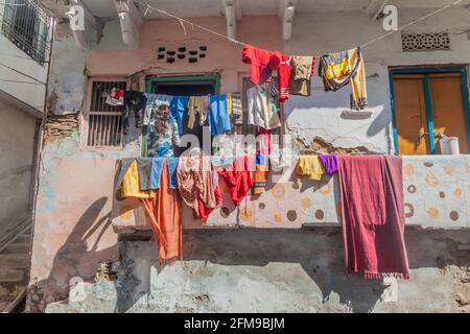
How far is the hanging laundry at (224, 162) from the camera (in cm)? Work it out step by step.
Opposite edges: (211, 161), (233, 162)
True span: about 30.0 cm
Span in pixels = sqrt((233 - 211)^2 + (162 - 161)^2) = 22 px
Focal length: about 370 px
Distance = focal length * true span / span in pixels = 370 * 30.0 / 22 = 504.5 cm
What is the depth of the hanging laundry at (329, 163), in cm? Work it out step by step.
Opposite edges: (328, 154), (328, 175)
True span: about 29.7 cm
Span in pixels = 175 - 154 = 21 px
Distance = focal length * true span / span in pixels = 370 * 29.7 / 21 = 523.3 cm
